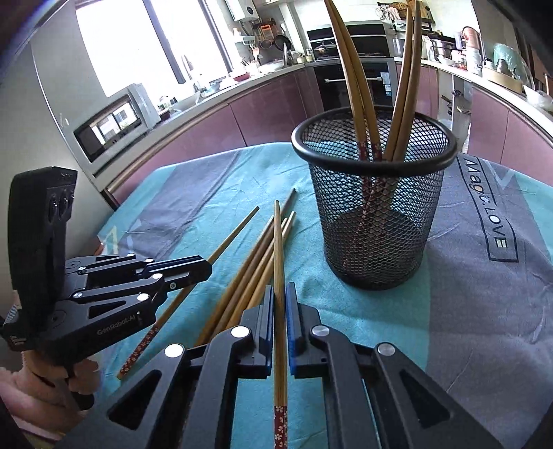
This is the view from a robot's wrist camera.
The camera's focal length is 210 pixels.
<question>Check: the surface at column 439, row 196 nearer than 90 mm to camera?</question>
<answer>No</answer>
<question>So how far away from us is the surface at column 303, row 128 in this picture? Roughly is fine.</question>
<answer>102 mm</answer>
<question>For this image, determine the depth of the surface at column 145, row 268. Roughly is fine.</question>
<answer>137 mm</answer>
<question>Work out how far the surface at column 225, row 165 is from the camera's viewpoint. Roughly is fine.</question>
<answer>294 mm</answer>
